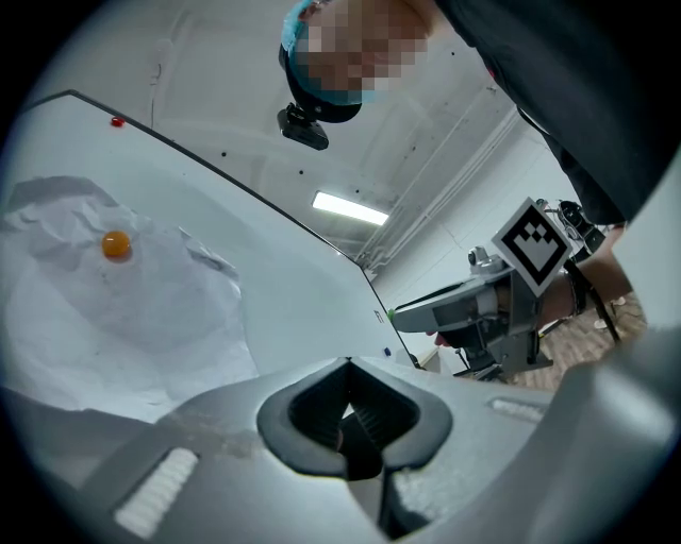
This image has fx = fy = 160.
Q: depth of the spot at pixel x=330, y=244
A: The spot at pixel x=330, y=244 sits about 67.3 cm away.
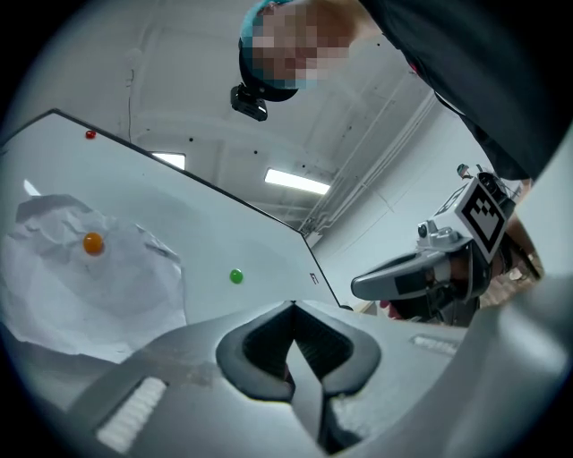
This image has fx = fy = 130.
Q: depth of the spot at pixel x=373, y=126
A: The spot at pixel x=373, y=126 sits about 211.3 cm away.
